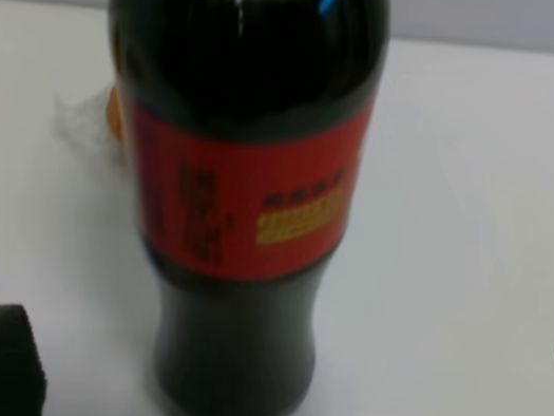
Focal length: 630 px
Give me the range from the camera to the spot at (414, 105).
44.7 cm
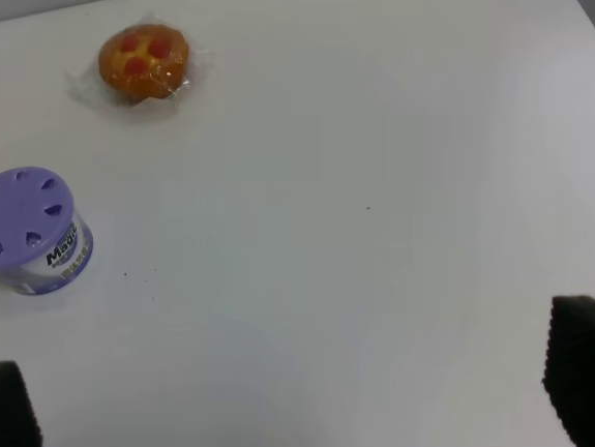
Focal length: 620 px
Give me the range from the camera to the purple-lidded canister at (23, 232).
40.2 cm
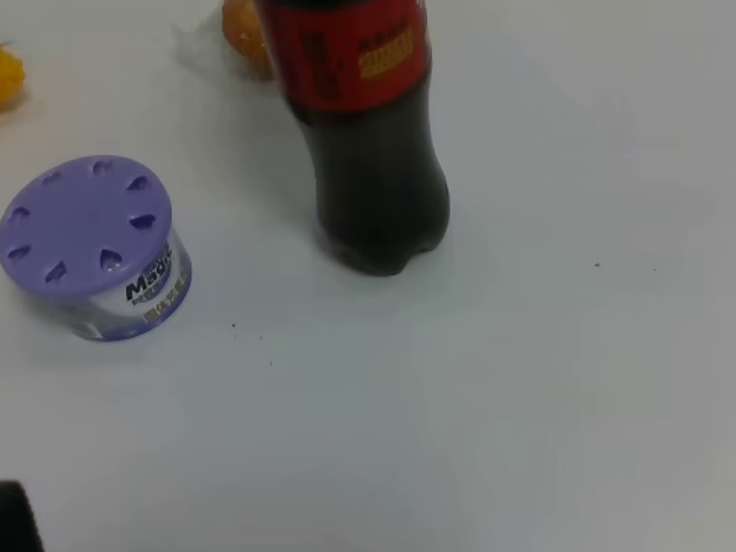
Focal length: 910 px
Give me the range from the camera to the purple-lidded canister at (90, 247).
42.0 cm
